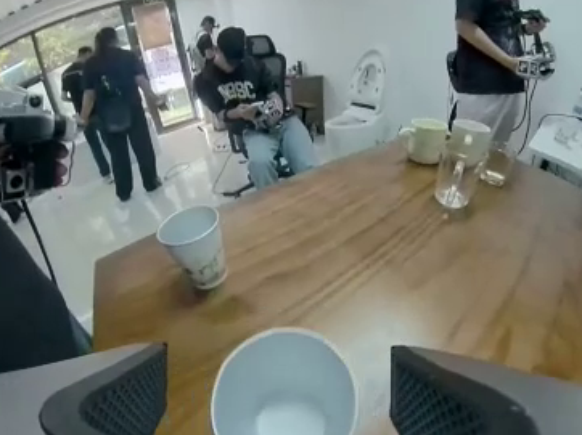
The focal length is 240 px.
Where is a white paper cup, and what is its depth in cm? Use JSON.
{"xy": [198, 260], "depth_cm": 26.7}
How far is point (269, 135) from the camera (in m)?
1.423
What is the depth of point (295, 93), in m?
2.529
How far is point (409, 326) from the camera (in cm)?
22.5
